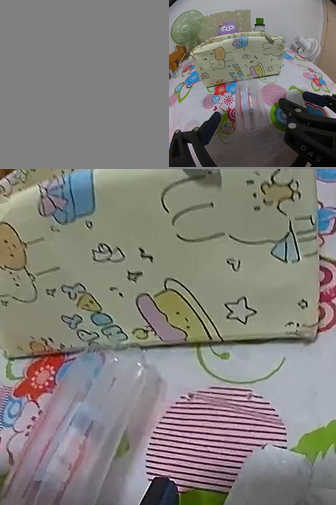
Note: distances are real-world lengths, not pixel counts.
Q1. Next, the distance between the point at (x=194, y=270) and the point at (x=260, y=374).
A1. 55 millimetres

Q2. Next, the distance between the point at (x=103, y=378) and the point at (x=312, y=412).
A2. 100 millimetres

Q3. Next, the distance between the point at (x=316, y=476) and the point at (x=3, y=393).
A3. 180 millimetres

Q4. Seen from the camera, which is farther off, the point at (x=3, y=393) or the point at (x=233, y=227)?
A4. the point at (x=3, y=393)

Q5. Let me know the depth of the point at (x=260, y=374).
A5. 171 millimetres

